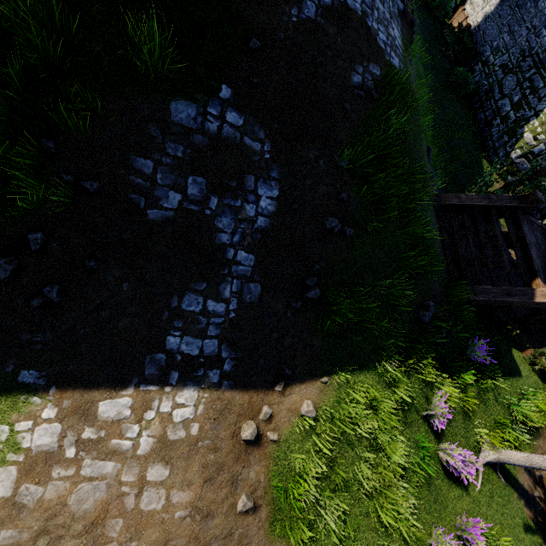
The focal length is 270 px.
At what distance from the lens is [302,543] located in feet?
15.8

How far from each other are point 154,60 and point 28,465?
19.0 feet

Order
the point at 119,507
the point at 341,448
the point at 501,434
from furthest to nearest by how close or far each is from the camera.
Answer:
the point at 501,434 > the point at 341,448 > the point at 119,507

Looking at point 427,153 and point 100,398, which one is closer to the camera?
point 100,398

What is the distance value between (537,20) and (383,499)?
2493cm

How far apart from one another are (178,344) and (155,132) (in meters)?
3.35

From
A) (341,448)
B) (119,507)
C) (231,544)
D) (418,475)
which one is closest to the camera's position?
(119,507)

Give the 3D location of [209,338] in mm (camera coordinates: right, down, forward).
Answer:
(-1070, 1099, 4598)

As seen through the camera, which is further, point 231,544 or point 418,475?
point 418,475

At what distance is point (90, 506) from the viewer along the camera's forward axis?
3.59 meters

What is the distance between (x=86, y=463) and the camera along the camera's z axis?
12.1 feet

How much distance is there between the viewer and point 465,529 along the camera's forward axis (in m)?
5.76

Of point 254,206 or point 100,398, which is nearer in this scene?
point 100,398

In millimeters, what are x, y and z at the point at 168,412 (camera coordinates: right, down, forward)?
(-1608, 2146, 4199)

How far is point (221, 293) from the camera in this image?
4664 millimetres

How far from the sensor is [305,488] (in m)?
4.93

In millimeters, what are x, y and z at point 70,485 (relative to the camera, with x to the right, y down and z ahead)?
(-2645, 2768, 3564)

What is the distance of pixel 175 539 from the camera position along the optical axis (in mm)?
3896

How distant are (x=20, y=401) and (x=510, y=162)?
21998 mm

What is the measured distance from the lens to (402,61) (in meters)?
7.04

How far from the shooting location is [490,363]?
294 inches

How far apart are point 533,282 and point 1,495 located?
11.7m

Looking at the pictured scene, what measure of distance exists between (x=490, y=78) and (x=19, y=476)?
26.4 m
